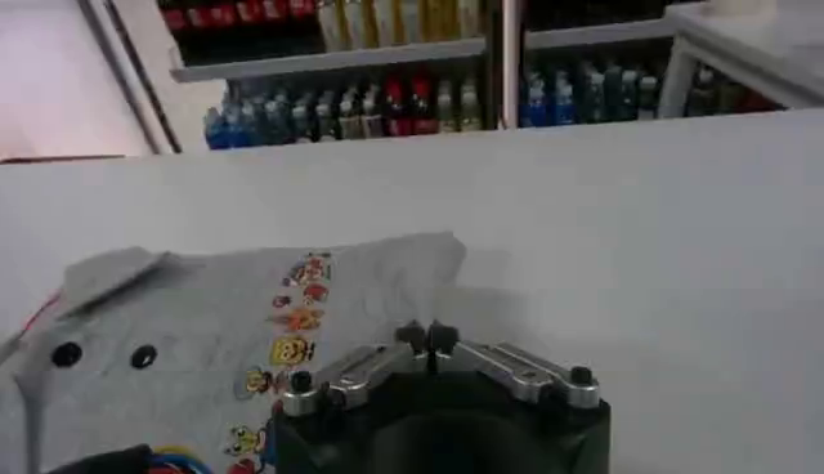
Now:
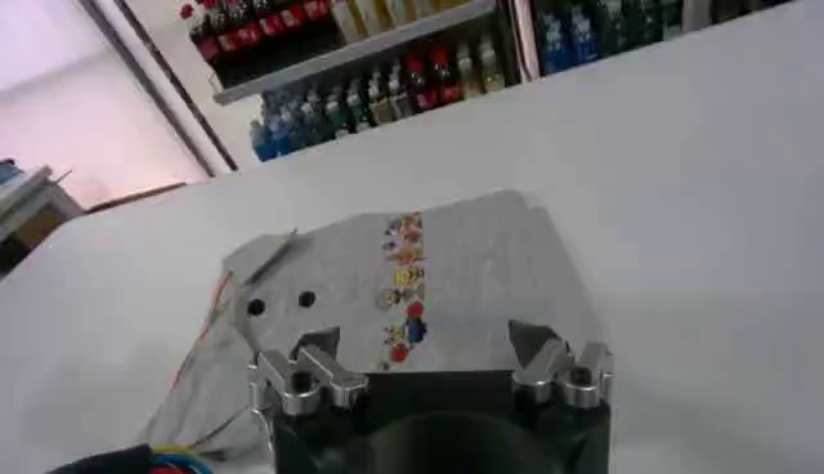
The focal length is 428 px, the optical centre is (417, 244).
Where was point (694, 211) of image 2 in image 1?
[682, 323]
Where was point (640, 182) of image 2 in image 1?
[620, 271]
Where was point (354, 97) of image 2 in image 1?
[324, 107]
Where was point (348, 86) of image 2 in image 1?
[320, 95]
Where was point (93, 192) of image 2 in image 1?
[10, 146]
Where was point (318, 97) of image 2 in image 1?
[286, 98]
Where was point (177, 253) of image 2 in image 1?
[42, 238]
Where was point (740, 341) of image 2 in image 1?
out of view
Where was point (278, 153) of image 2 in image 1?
[231, 146]
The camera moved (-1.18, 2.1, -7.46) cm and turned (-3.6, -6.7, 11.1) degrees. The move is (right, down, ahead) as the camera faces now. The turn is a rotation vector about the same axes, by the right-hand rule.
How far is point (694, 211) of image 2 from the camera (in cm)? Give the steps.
Same point in image 1: (682, 323)
Lens distortion: small
With the camera's turn undone = (682, 323) rotated by (3.6, 6.7, -11.1) degrees = (764, 240)
Disparity in x = 764 - 694 = 70 px
Pixels from centre = 764 - 417 = 347 px
Depth = (focal length × move right - pixels from centre × move ahead) / disparity = (428 × (-1.18) - 347 × (-7.46)) / 70 = (-505.04 - (-2588.62)) / 70 = 2083.58 / 70 = 29.8 cm
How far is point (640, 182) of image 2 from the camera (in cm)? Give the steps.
Same point in image 1: (620, 271)
Lens distortion: small
With the camera's turn undone = (620, 271) rotated by (3.6, 6.7, -11.1) degrees = (684, 198)
Disparity in x = 684 - 640 = 44 px
Pixels from centre = 684 - 417 = 267 px
Depth = (focal length × move right - pixels from centre × move ahead) / disparity = (428 × (-1.18) - 267 × (-7.46)) / 44 = (-505.04 - (-1991.82)) / 44 = 1486.78 / 44 = 33.8 cm
